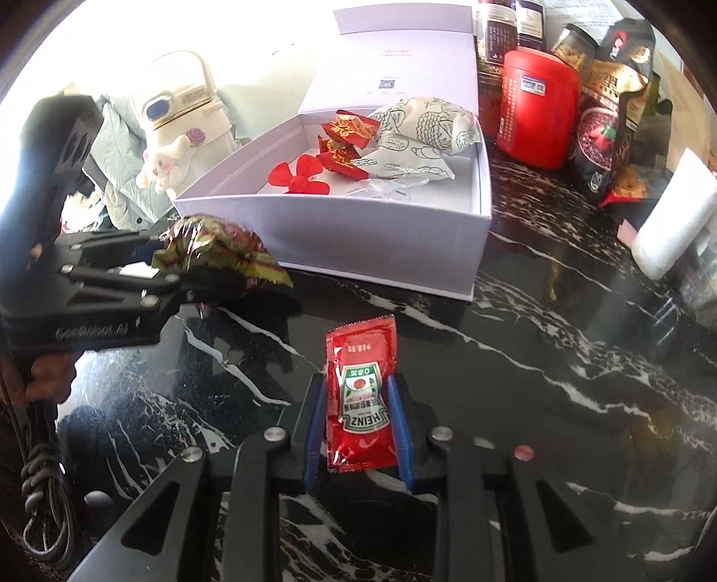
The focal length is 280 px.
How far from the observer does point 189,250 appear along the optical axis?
5.04 inches

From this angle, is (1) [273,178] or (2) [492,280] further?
(1) [273,178]

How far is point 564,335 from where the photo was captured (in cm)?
13.3

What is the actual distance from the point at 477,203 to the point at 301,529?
0.228 m

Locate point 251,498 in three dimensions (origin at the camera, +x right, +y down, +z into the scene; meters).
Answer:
(-0.025, 0.045, 0.051)

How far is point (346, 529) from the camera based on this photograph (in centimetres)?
9.2

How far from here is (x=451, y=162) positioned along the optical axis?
263 mm

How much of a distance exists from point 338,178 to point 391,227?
0.503ft

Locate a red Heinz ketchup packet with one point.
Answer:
(361, 394)

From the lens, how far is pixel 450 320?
0.492 ft

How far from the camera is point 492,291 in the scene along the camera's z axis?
159 mm

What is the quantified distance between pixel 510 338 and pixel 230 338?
16.8 centimetres

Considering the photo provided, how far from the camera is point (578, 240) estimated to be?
7.08 inches

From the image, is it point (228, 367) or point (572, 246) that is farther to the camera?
point (572, 246)

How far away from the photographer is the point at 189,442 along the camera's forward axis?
0.395 ft

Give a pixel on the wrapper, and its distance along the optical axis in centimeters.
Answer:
(215,251), 12.8 centimeters

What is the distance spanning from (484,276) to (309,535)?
179 millimetres

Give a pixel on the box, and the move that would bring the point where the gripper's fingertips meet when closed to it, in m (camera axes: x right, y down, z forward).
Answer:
(359, 242), offset (0.001, -0.075, 0.023)

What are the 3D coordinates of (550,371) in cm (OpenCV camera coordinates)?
(10.7, 3.4, 12.2)

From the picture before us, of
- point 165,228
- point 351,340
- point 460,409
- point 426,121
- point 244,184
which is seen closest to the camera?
point 460,409
